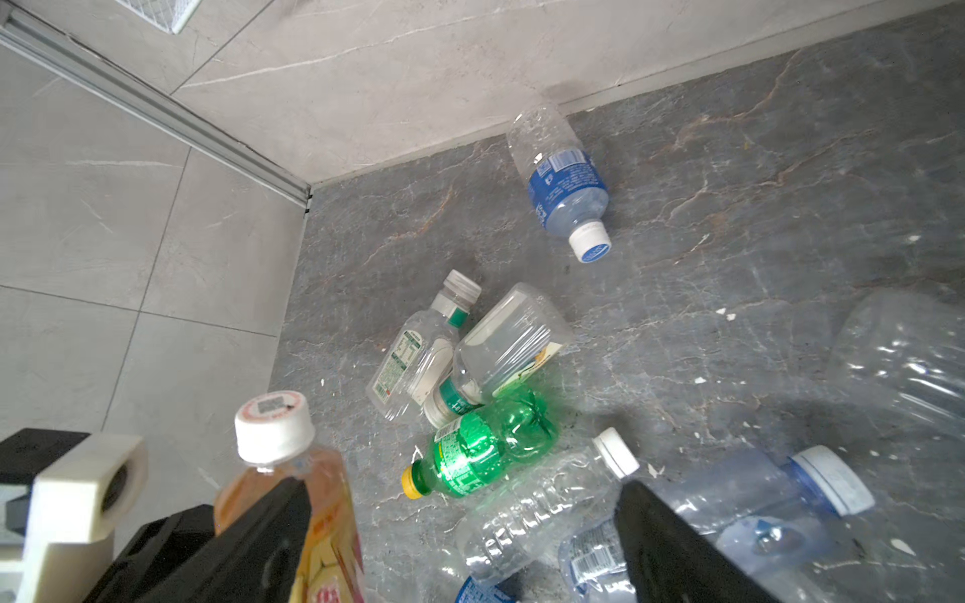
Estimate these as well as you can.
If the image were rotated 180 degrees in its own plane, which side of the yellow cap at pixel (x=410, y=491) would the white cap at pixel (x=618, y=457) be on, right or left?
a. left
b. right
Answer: a.
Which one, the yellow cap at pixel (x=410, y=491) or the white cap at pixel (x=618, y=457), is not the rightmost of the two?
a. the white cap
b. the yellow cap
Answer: b.
